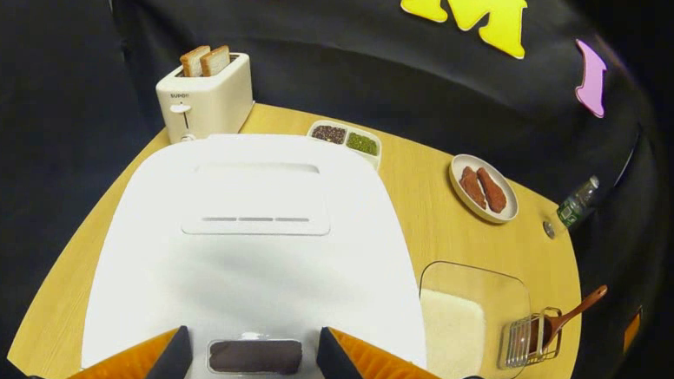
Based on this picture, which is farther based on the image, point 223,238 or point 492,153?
point 492,153

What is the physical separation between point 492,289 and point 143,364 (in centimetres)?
45.8

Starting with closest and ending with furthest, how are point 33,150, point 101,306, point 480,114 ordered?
point 101,306 < point 33,150 < point 480,114

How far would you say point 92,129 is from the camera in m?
0.492

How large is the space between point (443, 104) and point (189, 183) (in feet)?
2.171

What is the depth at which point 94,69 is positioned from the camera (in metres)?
0.419

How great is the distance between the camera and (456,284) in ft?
1.157

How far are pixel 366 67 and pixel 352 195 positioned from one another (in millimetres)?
513

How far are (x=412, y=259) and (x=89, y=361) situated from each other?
0.400m

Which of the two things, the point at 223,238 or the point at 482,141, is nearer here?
the point at 223,238

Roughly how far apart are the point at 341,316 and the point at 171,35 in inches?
29.59

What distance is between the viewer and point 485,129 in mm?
688

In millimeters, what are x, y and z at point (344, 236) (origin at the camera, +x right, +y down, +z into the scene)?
(6, 37, 192)

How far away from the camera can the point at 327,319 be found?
0.146 metres

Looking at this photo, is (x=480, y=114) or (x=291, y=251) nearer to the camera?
(x=291, y=251)

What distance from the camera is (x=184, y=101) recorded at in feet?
1.169

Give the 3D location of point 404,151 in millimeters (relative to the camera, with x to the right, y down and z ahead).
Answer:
(151, -97, 598)

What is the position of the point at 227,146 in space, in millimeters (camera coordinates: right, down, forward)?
(-94, -46, 230)

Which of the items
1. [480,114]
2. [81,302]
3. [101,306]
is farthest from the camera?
[480,114]

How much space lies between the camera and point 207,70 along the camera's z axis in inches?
14.92

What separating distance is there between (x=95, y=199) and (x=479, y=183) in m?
1.017

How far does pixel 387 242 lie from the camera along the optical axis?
19.6cm

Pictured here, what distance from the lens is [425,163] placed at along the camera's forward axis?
58.3 cm
